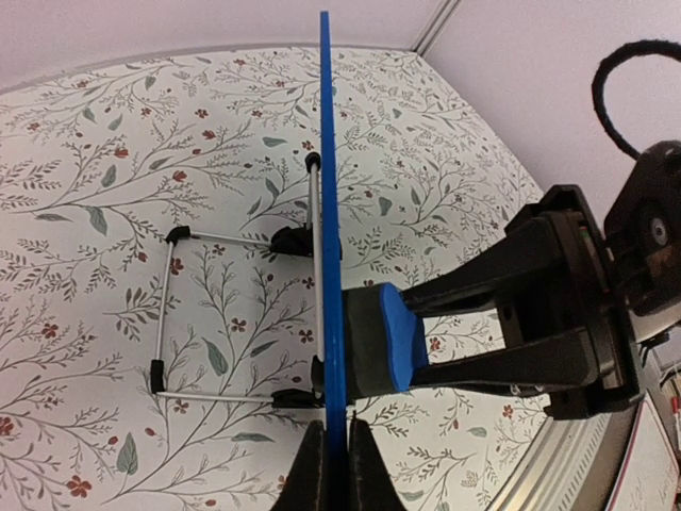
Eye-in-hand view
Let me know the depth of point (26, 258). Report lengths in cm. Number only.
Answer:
24.1
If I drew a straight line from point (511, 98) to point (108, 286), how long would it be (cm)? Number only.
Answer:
83.8
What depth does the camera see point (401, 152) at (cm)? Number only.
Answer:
52.8
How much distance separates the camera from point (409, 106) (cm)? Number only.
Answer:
61.6
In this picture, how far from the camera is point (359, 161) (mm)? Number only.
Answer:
477
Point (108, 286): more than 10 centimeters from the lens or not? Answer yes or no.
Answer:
Yes.
